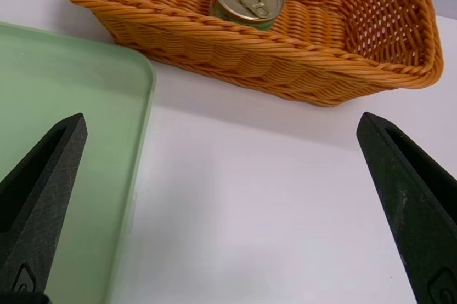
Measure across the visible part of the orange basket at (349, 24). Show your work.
Physical span ~ 26.7 cm
Edge pixels: (101, 23), (435, 23)
Span in pixels = 435 - 101 = 334 px
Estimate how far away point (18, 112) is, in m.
0.285
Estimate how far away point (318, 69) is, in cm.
25.8
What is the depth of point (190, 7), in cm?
36.0
